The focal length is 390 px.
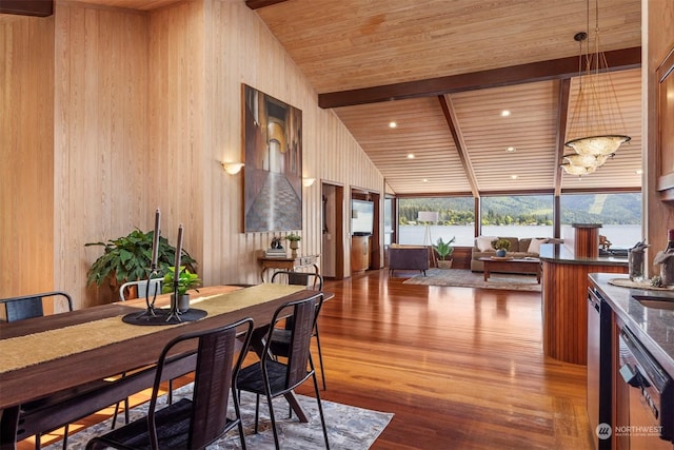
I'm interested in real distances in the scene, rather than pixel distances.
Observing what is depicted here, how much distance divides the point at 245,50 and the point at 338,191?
3624 millimetres

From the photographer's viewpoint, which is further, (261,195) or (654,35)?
(261,195)

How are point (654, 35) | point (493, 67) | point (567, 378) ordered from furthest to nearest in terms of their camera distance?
point (493, 67) > point (567, 378) > point (654, 35)

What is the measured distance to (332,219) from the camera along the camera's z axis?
328 inches

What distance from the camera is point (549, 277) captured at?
368 centimetres

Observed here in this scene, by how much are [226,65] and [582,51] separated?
16.0 feet

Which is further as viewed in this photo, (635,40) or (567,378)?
(635,40)

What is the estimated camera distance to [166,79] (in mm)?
4777

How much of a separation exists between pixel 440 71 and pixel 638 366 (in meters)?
5.87

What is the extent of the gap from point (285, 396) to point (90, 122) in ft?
12.2

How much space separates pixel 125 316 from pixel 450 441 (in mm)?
1909

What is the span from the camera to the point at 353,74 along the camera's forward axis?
21.8ft

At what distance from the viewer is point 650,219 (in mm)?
2387

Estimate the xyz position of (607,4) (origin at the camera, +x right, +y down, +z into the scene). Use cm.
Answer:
(327, -267, 473)

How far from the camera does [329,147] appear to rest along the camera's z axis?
7594mm

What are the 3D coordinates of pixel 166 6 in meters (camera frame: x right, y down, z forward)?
(-2.07, -2.65, 4.75)

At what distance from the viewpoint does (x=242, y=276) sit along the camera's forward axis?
518cm

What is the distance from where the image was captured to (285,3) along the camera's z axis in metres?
5.32

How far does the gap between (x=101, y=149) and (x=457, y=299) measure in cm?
532

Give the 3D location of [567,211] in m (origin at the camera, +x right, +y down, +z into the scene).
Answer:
(5.94, -0.35, 10.09)

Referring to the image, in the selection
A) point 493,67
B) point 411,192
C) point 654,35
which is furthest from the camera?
point 411,192

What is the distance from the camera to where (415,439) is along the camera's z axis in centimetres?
224

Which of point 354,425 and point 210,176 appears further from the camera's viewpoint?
point 210,176
